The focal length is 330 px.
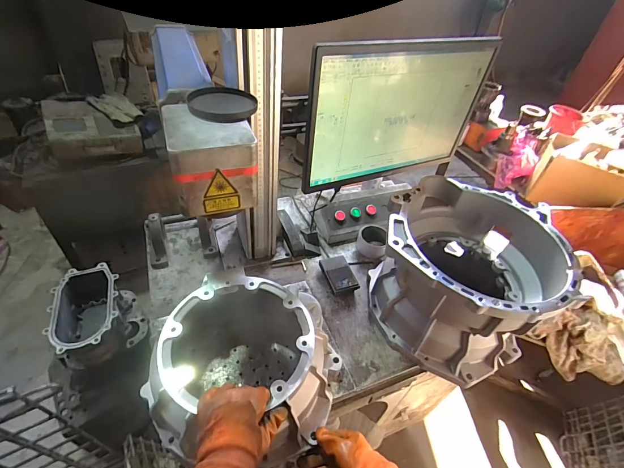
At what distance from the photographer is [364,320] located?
73.9 cm

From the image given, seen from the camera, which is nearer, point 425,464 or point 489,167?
point 425,464

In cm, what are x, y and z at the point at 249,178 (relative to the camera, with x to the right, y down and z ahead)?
(-7.8, -6.9, 40.5)

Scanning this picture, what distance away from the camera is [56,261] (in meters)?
1.714

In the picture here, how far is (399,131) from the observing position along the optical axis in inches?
28.29

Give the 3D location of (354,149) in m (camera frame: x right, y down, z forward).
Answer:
(0.090, -0.180, 0.695)

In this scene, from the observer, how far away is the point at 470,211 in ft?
2.374

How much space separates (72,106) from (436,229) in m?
1.480

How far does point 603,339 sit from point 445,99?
39.57 inches

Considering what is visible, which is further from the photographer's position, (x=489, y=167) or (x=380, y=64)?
(x=489, y=167)

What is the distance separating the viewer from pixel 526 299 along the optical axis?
63.6 centimetres

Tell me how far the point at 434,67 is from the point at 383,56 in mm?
129

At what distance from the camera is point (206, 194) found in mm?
398

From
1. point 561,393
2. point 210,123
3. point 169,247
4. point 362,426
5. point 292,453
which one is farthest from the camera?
point 561,393

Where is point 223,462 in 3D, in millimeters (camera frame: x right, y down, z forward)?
(-102, 262, 376)

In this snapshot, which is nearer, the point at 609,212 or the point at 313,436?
the point at 313,436

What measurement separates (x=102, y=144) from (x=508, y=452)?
6.743 feet

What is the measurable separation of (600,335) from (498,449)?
0.699m

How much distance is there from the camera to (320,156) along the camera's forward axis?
66.2 cm

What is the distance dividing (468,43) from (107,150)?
1290 millimetres

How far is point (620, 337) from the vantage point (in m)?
1.167

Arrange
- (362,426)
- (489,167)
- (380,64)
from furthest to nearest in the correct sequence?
(489,167), (362,426), (380,64)

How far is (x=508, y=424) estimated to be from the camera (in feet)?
4.822
